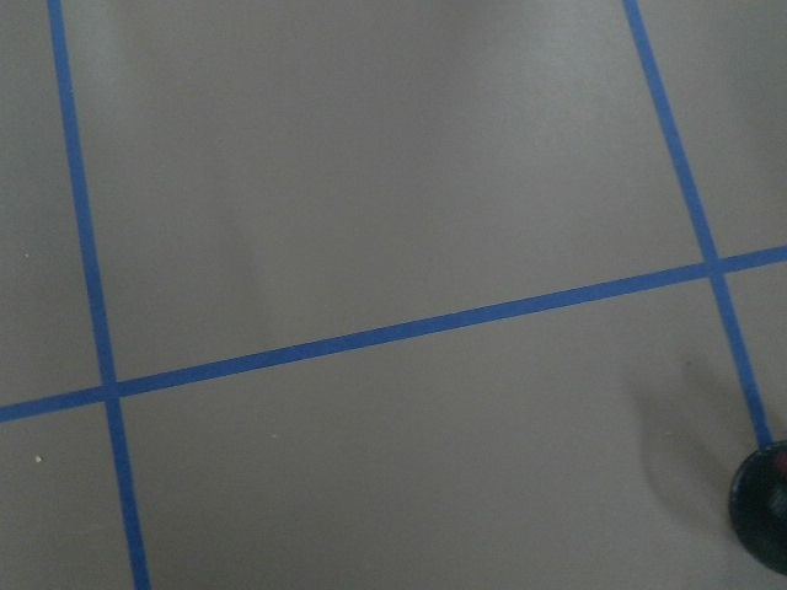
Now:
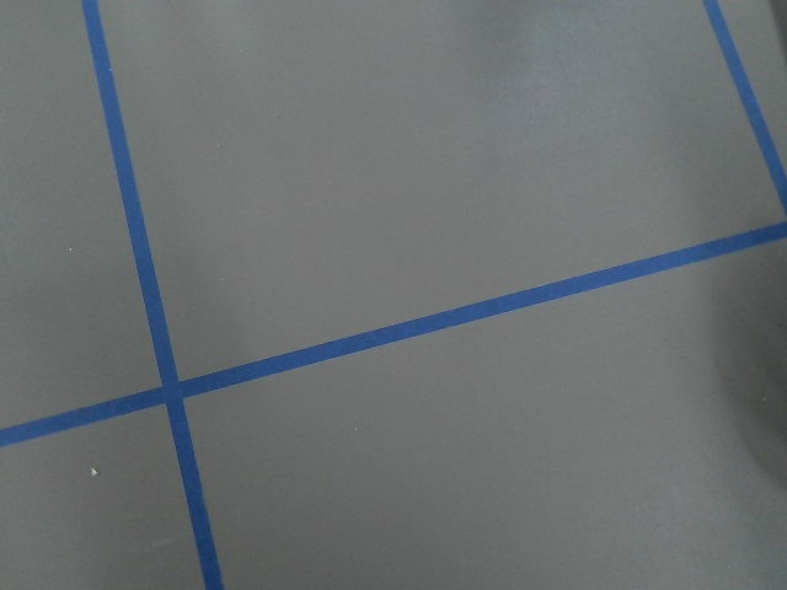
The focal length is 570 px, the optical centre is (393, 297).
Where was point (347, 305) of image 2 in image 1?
[274, 320]
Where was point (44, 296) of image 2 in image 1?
[3, 298]
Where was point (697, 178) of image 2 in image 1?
[619, 215]
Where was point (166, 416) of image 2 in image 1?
[104, 412]
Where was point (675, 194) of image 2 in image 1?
[595, 230]
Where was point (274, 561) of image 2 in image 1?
[193, 550]
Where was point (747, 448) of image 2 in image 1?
[643, 478]
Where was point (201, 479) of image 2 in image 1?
[131, 473]
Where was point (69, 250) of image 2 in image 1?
[27, 256]
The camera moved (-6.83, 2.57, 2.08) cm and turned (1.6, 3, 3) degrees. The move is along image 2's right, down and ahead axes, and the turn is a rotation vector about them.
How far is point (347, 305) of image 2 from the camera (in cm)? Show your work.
In image 1: (274, 320)
Lens distortion: small
Without the rotation = (274, 320) rotated by (-1.6, -3, -3) degrees = (244, 343)
Disparity in x = 244 - 347 = -103 px
Pixels from centre = 244 - 393 = -149 px
Depth = (focal length * move right - pixels from centre * move ahead) / disparity = (570 * (-6.83) - (-149) * 2.08) / (-103) = (-3893.1 - (-309.92)) / (-103) = -3583.18 / (-103) = 34.8 cm
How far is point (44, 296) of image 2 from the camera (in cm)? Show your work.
In image 1: (3, 298)
Lens distortion: small
Without the rotation = (3, 298) rotated by (-1.6, -3, -3) degrees = (-42, 336)
Disparity in x = -42 - 44 = -86 px
Pixels from centre = -42 - 393 = -435 px
Depth = (focal length * move right - pixels from centre * move ahead) / disparity = (570 * (-6.83) - (-435) * 2.08) / (-86) = (-3893.1 - (-904.8)) / (-86) = -2988.3 / (-86) = 34.7 cm
